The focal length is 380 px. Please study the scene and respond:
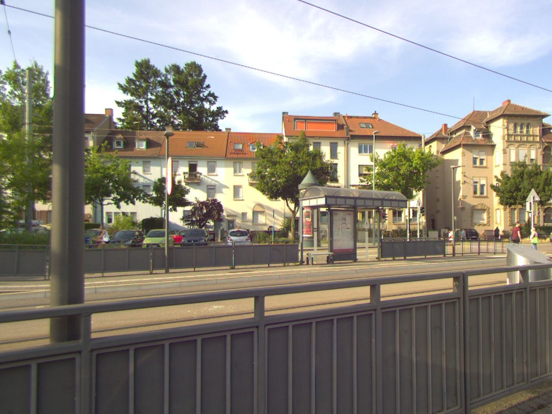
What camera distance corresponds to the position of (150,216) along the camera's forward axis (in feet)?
138

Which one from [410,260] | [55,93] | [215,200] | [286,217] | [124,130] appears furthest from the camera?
[124,130]

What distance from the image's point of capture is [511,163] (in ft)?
134

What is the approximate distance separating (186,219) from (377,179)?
23821mm

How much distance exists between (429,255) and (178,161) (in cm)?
3709

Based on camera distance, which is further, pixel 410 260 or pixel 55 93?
pixel 410 260

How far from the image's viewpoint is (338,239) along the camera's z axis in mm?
16408

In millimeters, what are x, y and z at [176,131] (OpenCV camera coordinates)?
(-13291, -9783, 52498)

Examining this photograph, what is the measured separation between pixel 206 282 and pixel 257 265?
322 cm

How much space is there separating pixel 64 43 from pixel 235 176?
4764 centimetres

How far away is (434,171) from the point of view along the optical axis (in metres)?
55.1

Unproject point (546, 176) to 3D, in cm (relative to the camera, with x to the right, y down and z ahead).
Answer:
(2863, -311, 3875)

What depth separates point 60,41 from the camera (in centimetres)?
141

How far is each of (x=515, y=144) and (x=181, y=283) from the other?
171 feet

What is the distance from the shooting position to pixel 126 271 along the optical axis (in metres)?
12.5

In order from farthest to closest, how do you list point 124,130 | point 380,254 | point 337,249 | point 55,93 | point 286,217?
point 124,130 > point 286,217 > point 380,254 > point 337,249 > point 55,93

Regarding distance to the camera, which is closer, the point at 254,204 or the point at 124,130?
the point at 254,204

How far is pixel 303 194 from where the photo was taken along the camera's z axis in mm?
15056

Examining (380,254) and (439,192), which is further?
(439,192)

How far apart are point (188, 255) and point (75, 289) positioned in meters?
4.54

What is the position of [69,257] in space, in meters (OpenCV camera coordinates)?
(-6.16, 1.48, 11.83)

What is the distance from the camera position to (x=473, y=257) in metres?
16.2

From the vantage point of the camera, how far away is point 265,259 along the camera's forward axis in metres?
14.7
